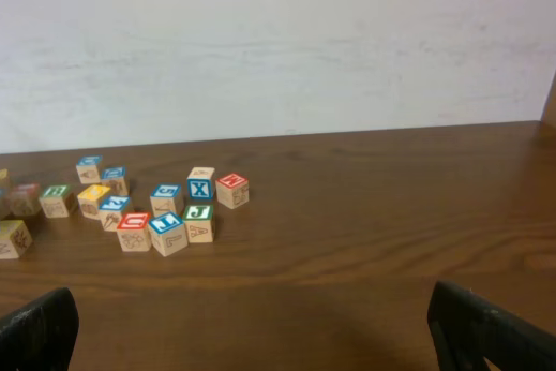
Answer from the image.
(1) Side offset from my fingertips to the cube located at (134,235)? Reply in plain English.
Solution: The side offset from the fingertips to the cube located at (134,235) works out to 0.118 m to the left.
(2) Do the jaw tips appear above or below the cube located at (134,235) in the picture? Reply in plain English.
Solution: The jaw tips appear below the cube located at (134,235) in the picture.
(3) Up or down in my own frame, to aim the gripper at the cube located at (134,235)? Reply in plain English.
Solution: In gripper coordinates, the vertical direction toward the cube located at (134,235) is down.
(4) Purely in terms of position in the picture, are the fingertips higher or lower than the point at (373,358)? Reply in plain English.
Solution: The fingertips are higher in the picture.
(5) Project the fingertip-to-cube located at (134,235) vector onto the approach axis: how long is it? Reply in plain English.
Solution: Measured along the approach axis, the fingertips are short of the cube located at (134,235) by 0.238 m.
